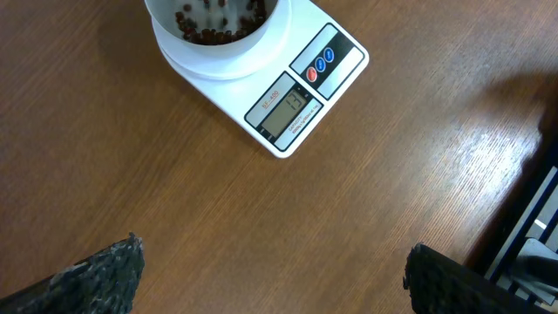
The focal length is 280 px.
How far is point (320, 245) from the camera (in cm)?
29.9
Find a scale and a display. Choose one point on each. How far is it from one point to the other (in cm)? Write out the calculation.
Scale: at (275, 85), depth ≈ 29.6 cm
Display: at (288, 109), depth ≈ 29.7 cm
Gap across the image ≈ 2.8 cm
Depth gap = 29.7 − 29.6 = 0.1 cm
Straight-line distance = √(gap across the image² + depth gap²) = √(2.8² + 0.1²) = 2.8 cm
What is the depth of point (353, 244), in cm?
29.9
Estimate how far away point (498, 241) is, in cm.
29.2
